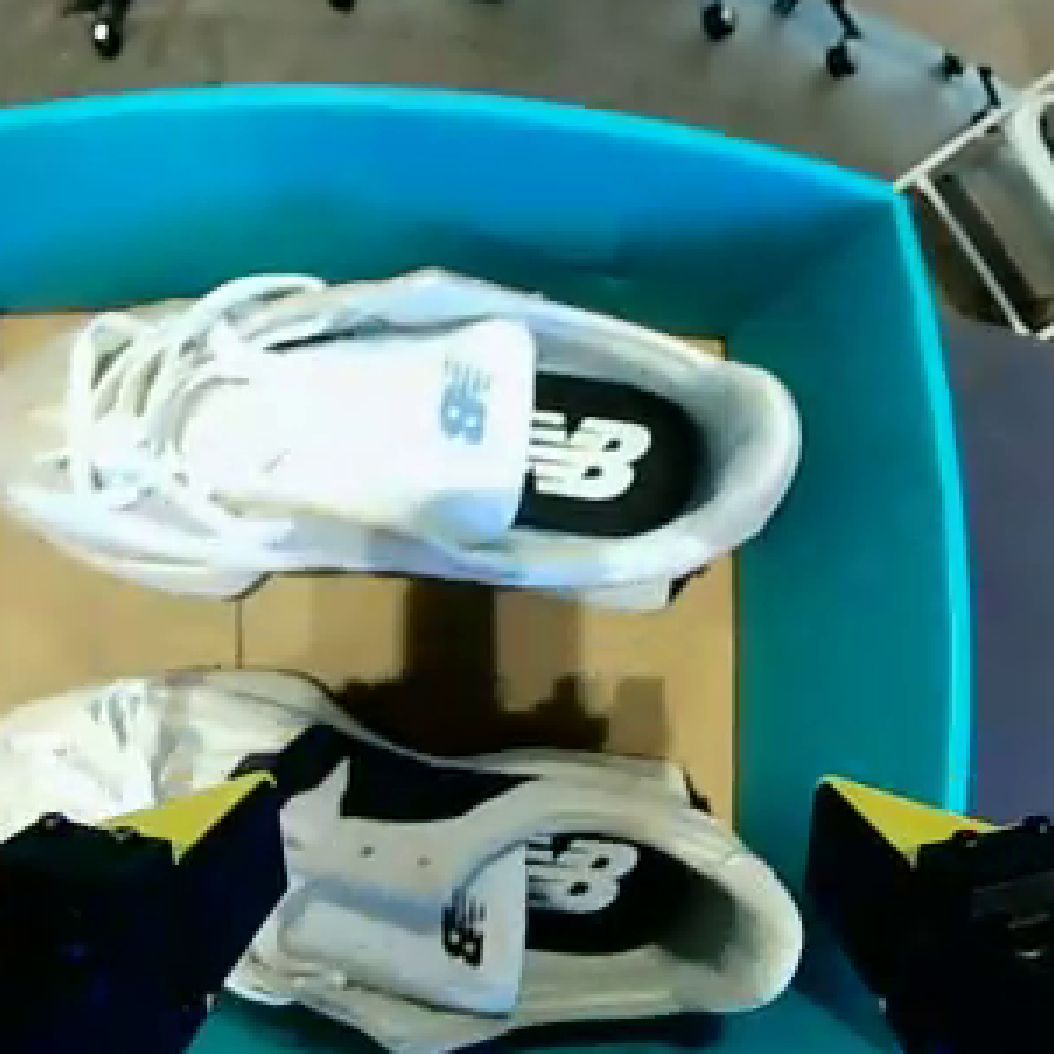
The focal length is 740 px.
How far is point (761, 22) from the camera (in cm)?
141.7
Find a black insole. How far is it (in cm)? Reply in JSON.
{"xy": [614, 446], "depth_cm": 21.9}
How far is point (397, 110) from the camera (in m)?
0.173
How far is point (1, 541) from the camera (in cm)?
24.9
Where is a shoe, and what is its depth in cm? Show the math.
Pixel: (435, 421)
Opposite edges: (380, 569), (387, 282)
Size in pixels = sqrt((387 - 380)^2 + (569 - 282)^2) = 287 px
Real size: about 7.7 cm
Depth = focal length * real size / size in pixels = 740 * 7.7 / 287 = 19.9 cm
